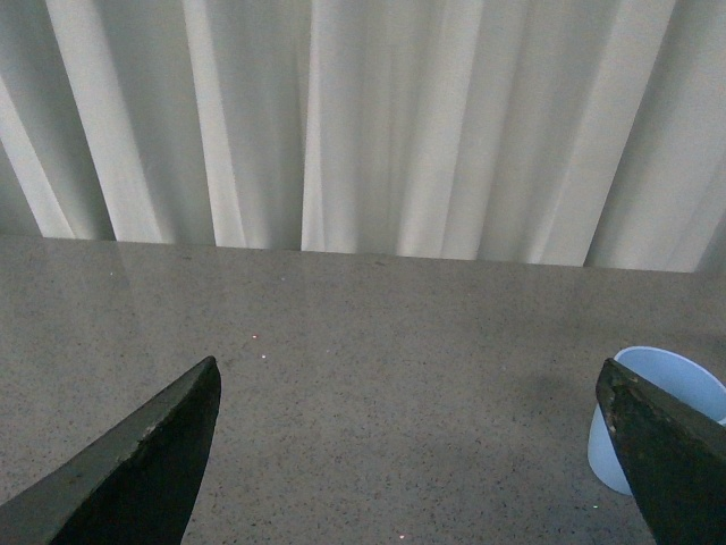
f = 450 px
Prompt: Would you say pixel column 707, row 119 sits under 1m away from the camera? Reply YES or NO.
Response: YES.

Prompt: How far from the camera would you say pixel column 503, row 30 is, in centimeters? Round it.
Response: 50cm.

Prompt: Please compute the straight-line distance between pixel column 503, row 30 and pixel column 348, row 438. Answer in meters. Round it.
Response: 0.46m.

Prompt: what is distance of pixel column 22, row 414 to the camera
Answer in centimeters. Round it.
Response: 41cm.

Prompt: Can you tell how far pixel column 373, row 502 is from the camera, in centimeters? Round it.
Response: 35cm.

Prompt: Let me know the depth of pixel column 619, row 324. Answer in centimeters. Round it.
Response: 56cm.

